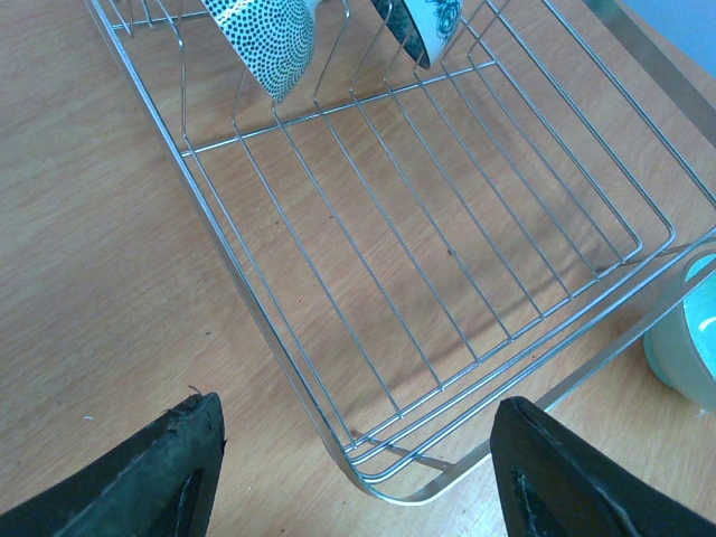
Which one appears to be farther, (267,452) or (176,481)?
(267,452)

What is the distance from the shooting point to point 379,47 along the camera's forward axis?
1.247ft

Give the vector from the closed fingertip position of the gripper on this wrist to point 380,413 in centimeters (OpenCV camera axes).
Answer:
(1.5, 5.4, 16.2)

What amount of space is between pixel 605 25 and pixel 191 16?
30.2 centimetres

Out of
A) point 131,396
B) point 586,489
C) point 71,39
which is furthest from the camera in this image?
point 71,39

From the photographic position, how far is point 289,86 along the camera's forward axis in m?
0.25

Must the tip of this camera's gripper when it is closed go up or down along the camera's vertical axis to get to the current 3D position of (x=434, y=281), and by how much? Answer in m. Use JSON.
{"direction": "up", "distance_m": 0.023}

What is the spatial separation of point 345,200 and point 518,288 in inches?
5.54

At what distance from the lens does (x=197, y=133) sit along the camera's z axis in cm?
30.1

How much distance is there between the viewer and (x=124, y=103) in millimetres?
295

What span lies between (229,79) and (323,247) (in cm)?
15.0

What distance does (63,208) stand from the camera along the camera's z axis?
257 millimetres

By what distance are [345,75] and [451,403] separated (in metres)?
0.26

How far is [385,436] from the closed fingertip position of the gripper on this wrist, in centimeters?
17.2

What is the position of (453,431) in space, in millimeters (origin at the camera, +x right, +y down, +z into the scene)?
(60, 100, 263)

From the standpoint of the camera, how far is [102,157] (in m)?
0.28

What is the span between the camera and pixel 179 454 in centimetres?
7.8

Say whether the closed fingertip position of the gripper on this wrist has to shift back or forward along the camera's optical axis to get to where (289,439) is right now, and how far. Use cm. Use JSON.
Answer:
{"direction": "forward", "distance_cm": 14.4}

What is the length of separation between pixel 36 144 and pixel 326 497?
0.27 meters

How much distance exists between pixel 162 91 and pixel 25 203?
11.7 cm

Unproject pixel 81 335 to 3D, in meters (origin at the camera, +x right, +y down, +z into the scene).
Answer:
(-0.147, 0.038, 0.233)

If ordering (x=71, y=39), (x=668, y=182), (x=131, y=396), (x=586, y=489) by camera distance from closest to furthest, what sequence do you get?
1. (x=586, y=489)
2. (x=131, y=396)
3. (x=71, y=39)
4. (x=668, y=182)

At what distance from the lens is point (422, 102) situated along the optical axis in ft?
1.21

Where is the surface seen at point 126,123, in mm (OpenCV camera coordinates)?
(-152, -94, 290)

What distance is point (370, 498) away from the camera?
238 millimetres

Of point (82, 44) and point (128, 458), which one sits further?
point (82, 44)
